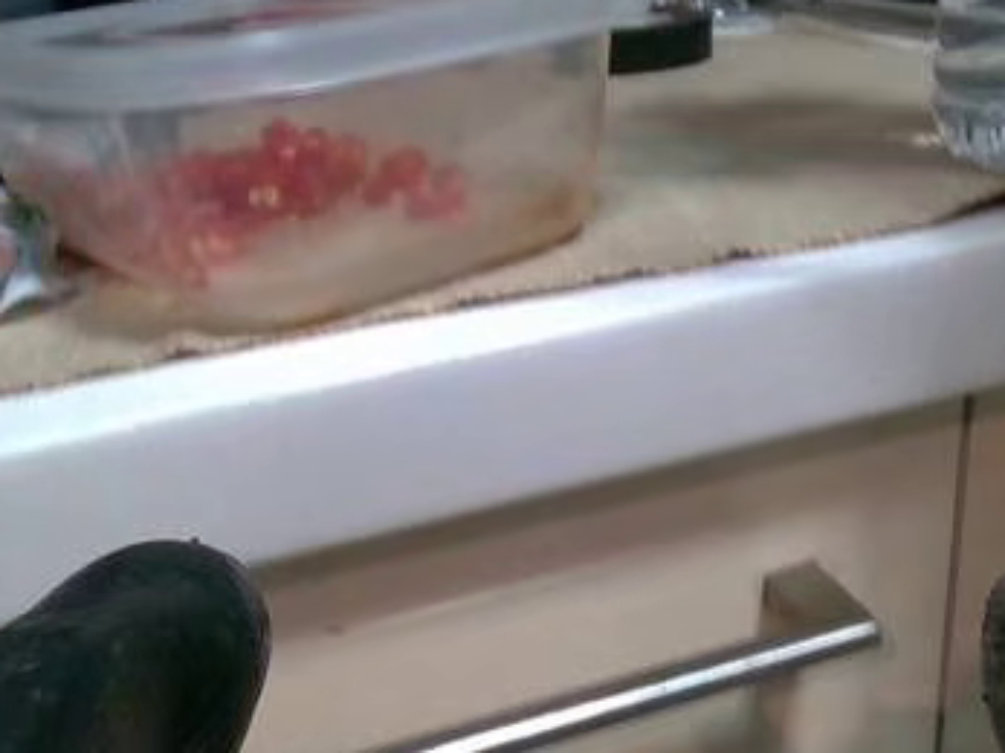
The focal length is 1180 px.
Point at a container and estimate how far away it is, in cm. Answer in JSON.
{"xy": [308, 149], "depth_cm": 21.8}
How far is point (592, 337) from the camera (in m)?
0.233
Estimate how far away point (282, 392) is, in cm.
22.0
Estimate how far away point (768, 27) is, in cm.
56.2
